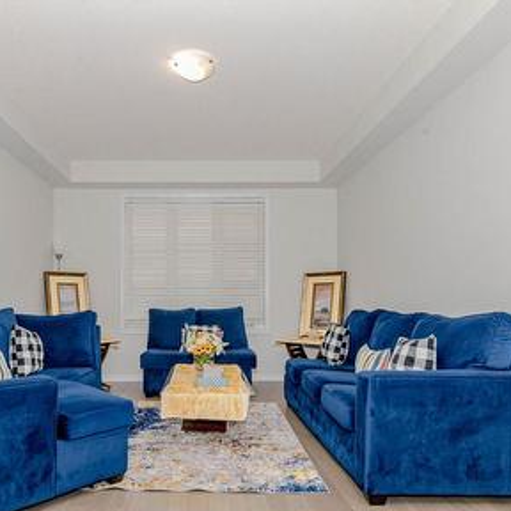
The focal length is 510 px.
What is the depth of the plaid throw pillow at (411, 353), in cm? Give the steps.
Opposite edges: (391, 353), (436, 353)
Physical size ≈ 28.4 cm
Apparent size = 436 - 391 = 45 px
Distance from the camera = focal length × physical size / apparent size = 510 × 28.4 / 45 = 321.9 cm
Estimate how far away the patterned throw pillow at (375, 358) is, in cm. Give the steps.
Opposite edges: (355, 358), (391, 358)
Physical size ≈ 26.2 cm
Apparent size = 391 - 355 = 36 px
Distance from the camera = focal length × physical size / apparent size = 510 × 26.2 / 36 = 371.2 cm
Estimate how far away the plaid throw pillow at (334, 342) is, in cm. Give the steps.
Opposite edges: (335, 324), (335, 366)
Physical size ≈ 39.8 cm
Apparent size = 366 - 324 = 42 px
Distance from the camera = focal length × physical size / apparent size = 510 × 39.8 / 42 = 483.3 cm
